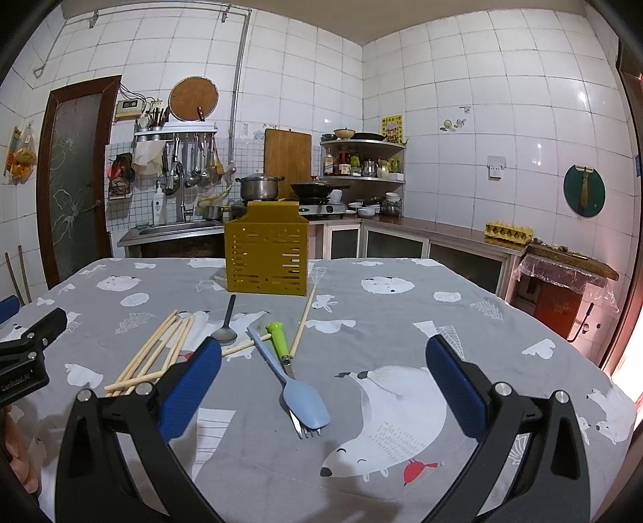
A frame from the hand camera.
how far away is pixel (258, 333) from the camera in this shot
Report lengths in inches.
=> 12.5 in
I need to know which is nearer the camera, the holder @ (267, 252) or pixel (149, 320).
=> Pixel (149, 320)
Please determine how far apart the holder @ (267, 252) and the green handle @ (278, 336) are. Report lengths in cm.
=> 17.7 cm
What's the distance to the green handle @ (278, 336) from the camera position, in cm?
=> 29.7 cm
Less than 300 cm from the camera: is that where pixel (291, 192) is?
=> Yes
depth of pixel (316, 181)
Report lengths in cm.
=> 167.8 cm
